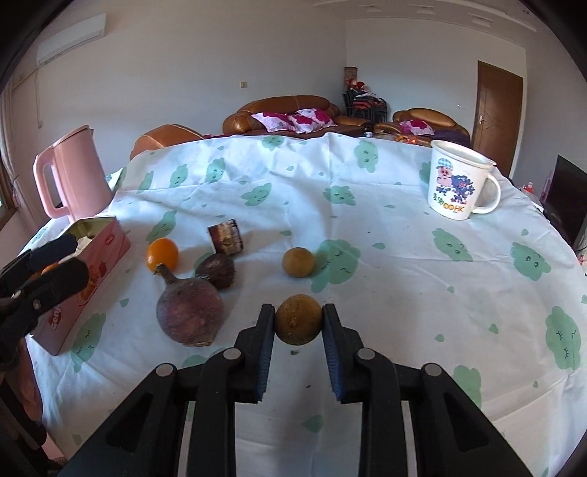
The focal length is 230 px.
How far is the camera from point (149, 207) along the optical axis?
318mm

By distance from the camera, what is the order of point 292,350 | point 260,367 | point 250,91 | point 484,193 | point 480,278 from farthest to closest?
point 250,91
point 484,193
point 480,278
point 292,350
point 260,367

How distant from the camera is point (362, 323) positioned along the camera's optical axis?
0.515ft

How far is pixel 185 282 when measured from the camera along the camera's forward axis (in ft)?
0.462

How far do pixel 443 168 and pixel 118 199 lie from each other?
0.593 meters

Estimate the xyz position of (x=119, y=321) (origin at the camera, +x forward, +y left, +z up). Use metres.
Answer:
(0.159, 0.169, -0.066)

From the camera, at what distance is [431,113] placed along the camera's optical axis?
2.629 m

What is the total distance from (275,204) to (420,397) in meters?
0.281

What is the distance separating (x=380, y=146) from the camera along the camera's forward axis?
0.350 meters

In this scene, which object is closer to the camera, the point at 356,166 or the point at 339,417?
the point at 339,417

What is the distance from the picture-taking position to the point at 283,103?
8.421 ft

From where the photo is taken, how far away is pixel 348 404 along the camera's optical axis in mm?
110

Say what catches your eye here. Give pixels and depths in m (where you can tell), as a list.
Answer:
- white cloth [404,294]: 0.175 m
- white cartoon mug [459,184]: 0.229 m
- small brown round fruit [298,320]: 0.106 m
- pink kettle [73,173]

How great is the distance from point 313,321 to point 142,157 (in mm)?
574

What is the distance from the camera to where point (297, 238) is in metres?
0.242

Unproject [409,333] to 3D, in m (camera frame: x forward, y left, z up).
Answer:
(0.147, -0.085, -0.061)

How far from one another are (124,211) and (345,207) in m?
0.385

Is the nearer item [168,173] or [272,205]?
[272,205]
